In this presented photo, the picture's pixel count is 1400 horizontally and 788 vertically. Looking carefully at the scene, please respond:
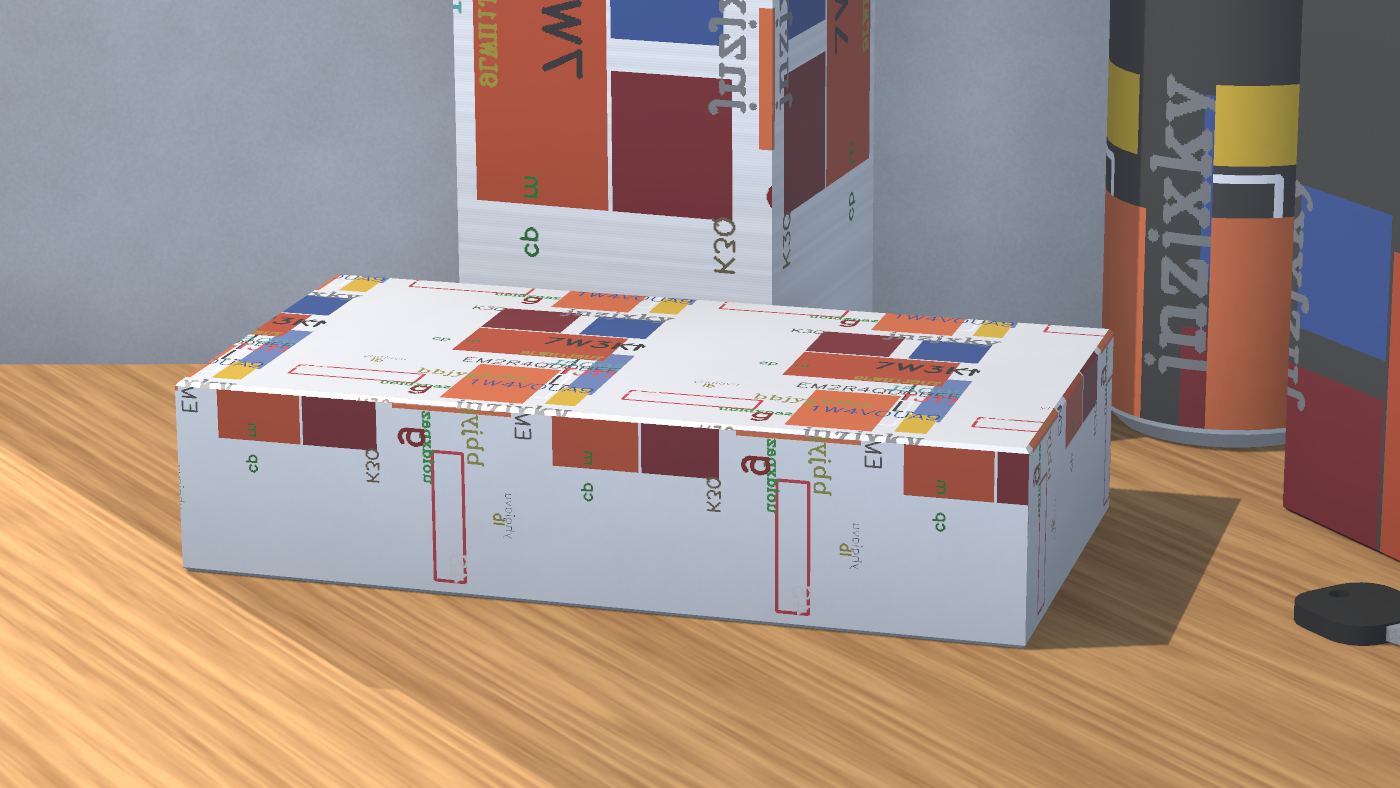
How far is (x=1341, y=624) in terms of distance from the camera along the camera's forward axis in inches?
27.30

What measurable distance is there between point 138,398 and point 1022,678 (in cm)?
24.9

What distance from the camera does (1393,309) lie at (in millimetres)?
727

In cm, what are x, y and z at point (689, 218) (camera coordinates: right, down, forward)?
(-0.2, -3.5, 77.8)

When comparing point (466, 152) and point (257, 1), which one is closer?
point (466, 152)

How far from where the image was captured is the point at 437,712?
66.4 cm

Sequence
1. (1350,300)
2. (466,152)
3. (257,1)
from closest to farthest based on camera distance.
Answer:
(1350,300), (466,152), (257,1)

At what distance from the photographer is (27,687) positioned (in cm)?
67.6

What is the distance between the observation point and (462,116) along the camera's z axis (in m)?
0.79

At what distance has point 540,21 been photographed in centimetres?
77.8

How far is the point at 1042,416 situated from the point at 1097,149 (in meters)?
0.17

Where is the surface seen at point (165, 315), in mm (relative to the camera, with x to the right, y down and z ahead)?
(-119, -18, 868)

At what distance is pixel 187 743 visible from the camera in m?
0.65

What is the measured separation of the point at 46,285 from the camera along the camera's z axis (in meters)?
0.87

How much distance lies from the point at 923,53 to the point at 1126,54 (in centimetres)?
6.6

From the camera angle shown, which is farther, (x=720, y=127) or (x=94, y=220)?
(x=94, y=220)

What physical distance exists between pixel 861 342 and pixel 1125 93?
91 millimetres
